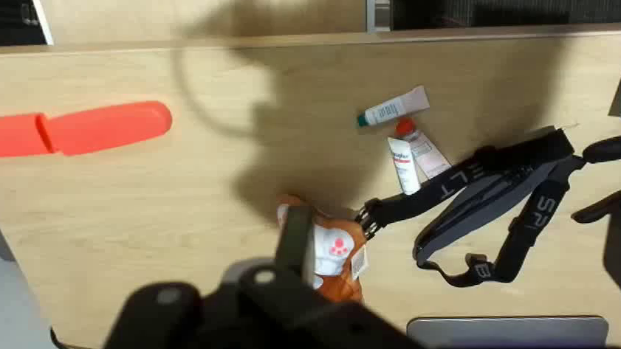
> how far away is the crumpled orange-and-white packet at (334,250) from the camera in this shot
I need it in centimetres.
Estimated at 53.2 centimetres.
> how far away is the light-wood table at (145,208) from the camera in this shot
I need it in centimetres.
Estimated at 61.4 centimetres.
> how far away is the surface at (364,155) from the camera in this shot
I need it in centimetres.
Estimated at 54.6 centimetres.
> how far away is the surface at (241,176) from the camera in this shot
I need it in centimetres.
Estimated at 57.6 centimetres.
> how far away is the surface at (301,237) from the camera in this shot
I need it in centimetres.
Estimated at 13.6 centimetres.
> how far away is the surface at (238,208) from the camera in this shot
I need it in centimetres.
Estimated at 60.1 centimetres.
